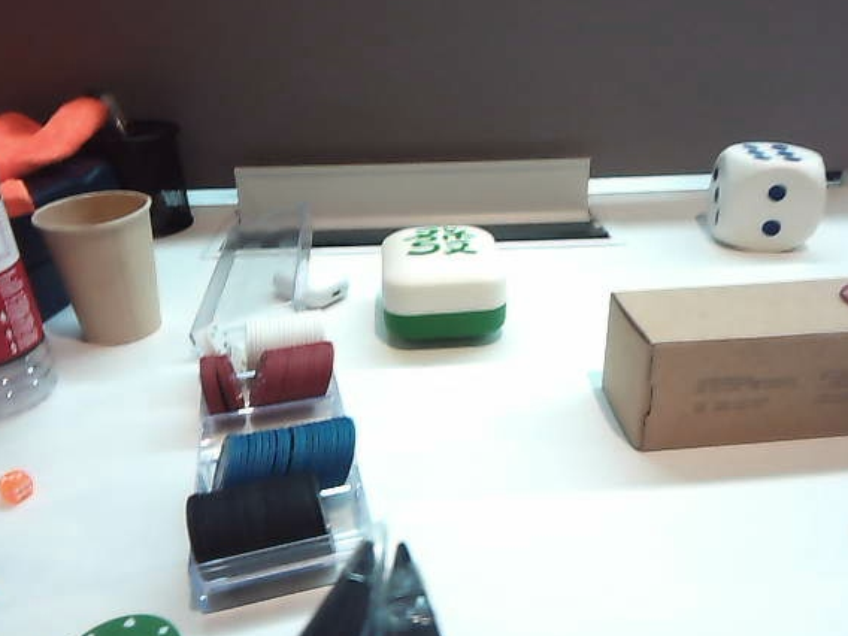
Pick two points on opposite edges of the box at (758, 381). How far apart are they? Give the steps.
True size ~ 9.0 cm
Edge pixels: (753, 284), (762, 442)
Size in the image = sqrt((762 - 753)**2 + (442 - 284)**2) = 158 px
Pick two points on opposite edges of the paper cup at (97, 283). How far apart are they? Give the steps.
True size ~ 10.9 cm
Edge pixels: (89, 193), (104, 345)
Size in the image = sqrt((104 - 89)**2 + (345 - 193)**2) = 153 px
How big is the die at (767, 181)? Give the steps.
True size ~ 10.1 cm
Edge pixels: (767, 142), (767, 251)
Size in the image = 251 - 142 = 109 px
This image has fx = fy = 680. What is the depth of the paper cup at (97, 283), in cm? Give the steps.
Distance from the camera = focal length * true size / size in the image = 680 * 10.9 / 153 = 48.4 cm
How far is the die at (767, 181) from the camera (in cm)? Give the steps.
Distance from the camera = focal length * true size / size in the image = 680 * 10.1 / 109 = 63.0 cm
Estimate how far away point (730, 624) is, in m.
0.27
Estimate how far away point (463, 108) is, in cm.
71.1
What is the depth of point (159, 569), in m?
0.30
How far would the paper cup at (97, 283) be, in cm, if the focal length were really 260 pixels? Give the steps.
Distance from the camera = focal length * true size / size in the image = 260 * 10.9 / 153 = 18.5 cm
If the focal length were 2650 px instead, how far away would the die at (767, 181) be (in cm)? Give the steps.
Distance from the camera = focal length * true size / size in the image = 2650 * 10.1 / 109 = 245.6 cm
